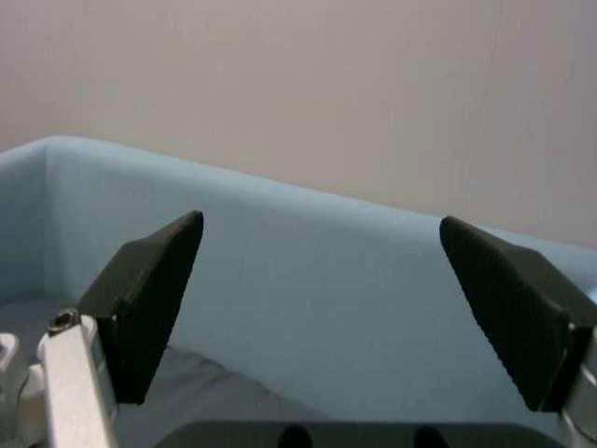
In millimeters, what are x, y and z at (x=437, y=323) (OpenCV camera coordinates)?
(179, 91, 377)

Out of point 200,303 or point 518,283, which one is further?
point 200,303

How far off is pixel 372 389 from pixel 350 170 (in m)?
0.254

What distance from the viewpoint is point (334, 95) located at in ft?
1.622

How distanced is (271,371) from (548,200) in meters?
0.465

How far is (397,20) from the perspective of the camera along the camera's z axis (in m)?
0.534

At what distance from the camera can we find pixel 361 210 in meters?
0.405

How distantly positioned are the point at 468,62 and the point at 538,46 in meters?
0.111

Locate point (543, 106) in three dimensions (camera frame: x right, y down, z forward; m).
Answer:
(0.362, -0.131, 0.437)

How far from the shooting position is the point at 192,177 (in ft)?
1.544

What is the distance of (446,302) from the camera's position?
372mm

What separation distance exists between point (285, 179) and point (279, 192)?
0.095 meters

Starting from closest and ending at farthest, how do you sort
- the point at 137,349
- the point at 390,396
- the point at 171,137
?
1. the point at 137,349
2. the point at 390,396
3. the point at 171,137

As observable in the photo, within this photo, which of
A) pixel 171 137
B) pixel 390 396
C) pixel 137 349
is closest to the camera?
pixel 137 349

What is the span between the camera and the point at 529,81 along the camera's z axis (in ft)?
1.429

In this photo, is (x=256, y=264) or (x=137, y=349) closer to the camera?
(x=137, y=349)

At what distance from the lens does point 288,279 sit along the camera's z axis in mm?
430

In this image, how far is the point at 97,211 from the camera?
20.62 inches

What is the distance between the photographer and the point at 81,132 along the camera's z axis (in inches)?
26.78

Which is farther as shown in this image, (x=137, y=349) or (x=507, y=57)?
(x=507, y=57)

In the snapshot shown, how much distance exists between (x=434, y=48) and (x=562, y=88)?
19.2cm

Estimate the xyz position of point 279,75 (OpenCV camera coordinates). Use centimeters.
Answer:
(-2.8, -19.4, 51.6)

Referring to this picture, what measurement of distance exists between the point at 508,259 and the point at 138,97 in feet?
2.217
